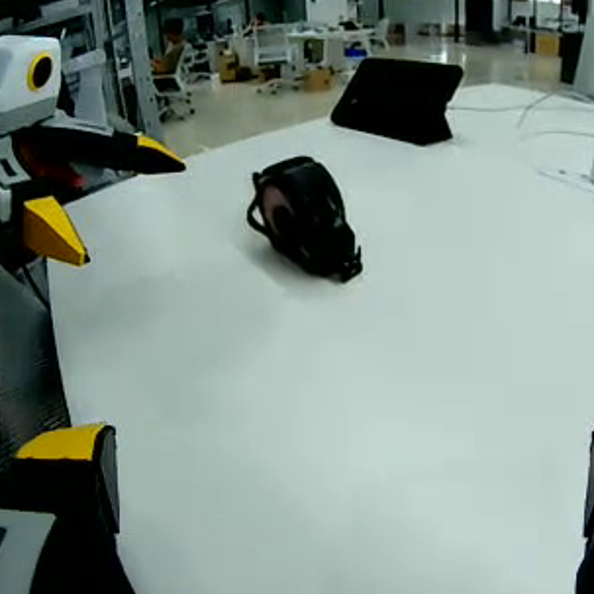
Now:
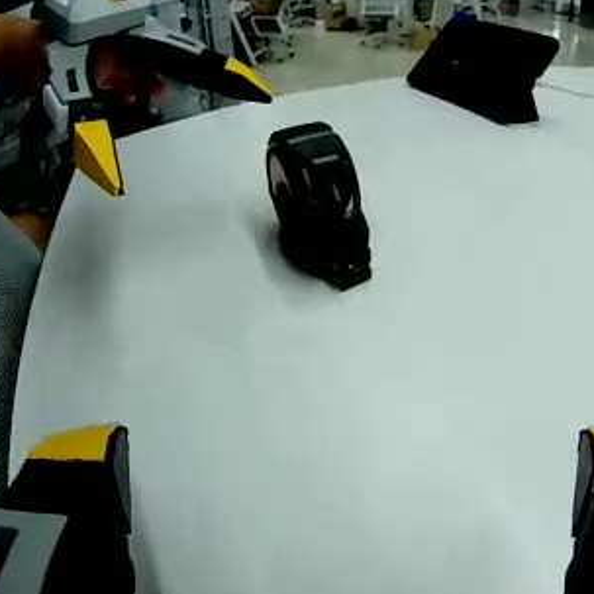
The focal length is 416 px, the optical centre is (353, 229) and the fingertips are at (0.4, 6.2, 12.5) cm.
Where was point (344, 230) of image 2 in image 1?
[336, 236]
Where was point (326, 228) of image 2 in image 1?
[322, 236]
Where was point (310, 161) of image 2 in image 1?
[307, 185]
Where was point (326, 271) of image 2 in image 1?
[327, 269]
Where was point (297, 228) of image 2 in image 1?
[299, 240]
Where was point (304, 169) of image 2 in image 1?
[303, 192]
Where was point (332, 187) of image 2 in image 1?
[327, 201]
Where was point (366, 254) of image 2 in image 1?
[356, 252]
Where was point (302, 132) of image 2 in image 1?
[291, 165]
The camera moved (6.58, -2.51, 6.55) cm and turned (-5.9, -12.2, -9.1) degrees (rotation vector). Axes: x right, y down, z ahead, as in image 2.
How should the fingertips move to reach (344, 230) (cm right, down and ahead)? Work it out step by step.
In image 1: (336, 236)
Lens distortion: small
Without the rotation = (336, 236) rotated by (5.9, 12.2, 9.1) degrees = (428, 197)
Shift in x = 428 − 344 = 84 px
Pixels from centre = 428 − 353 = 75 px
Depth = (focal length × move right − pixels from centre × move ahead) / shift = (416 × 6.58 − 75 × 6.55) / 84 = (2737.28 − 491.25) / 84 = 2246.03 / 84 = 26.7 cm
Right of the camera = (x − centre x) × depth / focal length = (344 − 353) × 26.7 / 416 = -0.6 cm
Down from the camera = (y − centre y) × depth / focal length = (230 − 229) × 26.7 / 416 = 0.1 cm
Offset = (right, down, depth) − fingertips = (-0.6, 0.1, 26.7) − (0.4, 6.2, 12.5) = (-1.0, -6.1, 14.2) cm
Between the fingers? no
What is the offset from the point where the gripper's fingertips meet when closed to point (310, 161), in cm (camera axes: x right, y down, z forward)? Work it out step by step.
In image 1: (307, 185)
Lens distortion: small
Without the rotation = (307, 185) rotated by (5.9, 12.2, 9.1) degrees = (407, 141)
Shift in x = 407 − 310 = 97 px
Pixels from centre = 407 − 353 = 54 px
Depth = (focal length × move right − pixels from centre × move ahead) / shift = (416 × 6.58 − 54 × 6.55) / 97 = (2737.28 − 353.7) / 97 = 2383.58 / 97 = 24.6 cm
Right of the camera = (x − centre x) × depth / focal length = (310 − 353) × 24.6 / 416 = -2.5 cm
Down from the camera = (y − centre y) × depth / focal length = (161 − 229) × 24.6 / 416 = -4.0 cm
Offset = (right, down, depth) − fingertips = (-2.5, -4.0, 24.6) − (0.4, 6.2, 12.5) = (-2.9, -10.2, 12.1) cm
Between the fingers? no
